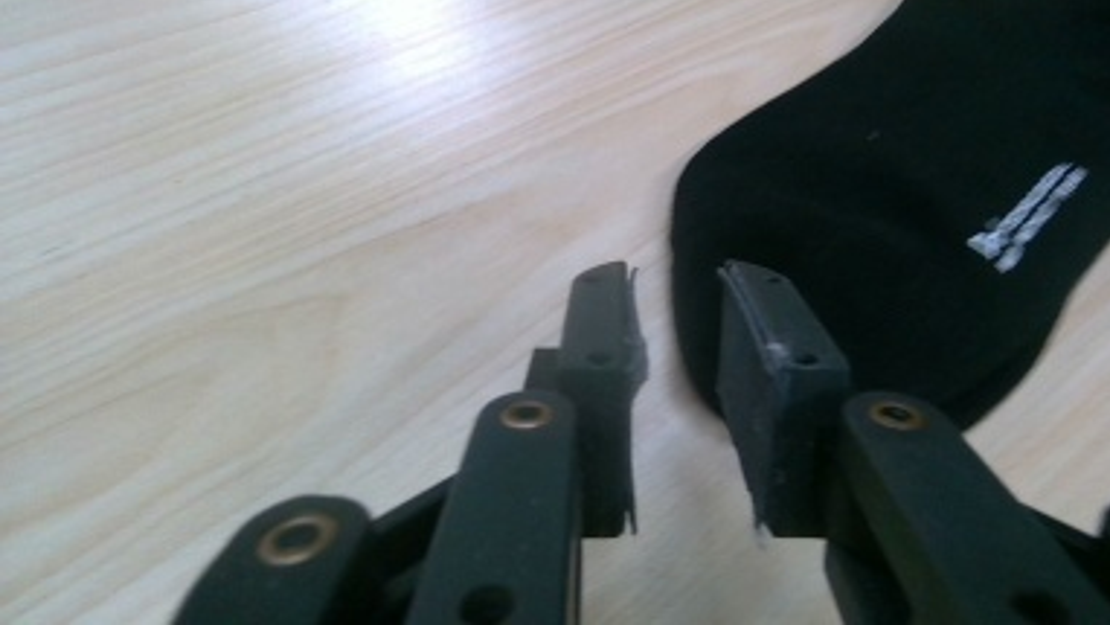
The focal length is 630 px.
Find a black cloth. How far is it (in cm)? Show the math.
Pixel: (931, 184)
Opposite edges: (837, 61), (1051, 329)
Size in the image = √((1051 − 837)² + (329 − 61)²) = 343 px
Physical size ≈ 9.5 cm
Distance = focal length × physical size ÷ size in the image = 630 × 9.5 ÷ 343 = 17.4 cm
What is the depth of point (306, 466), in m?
0.121
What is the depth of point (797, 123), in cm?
17.1
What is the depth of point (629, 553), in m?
0.116
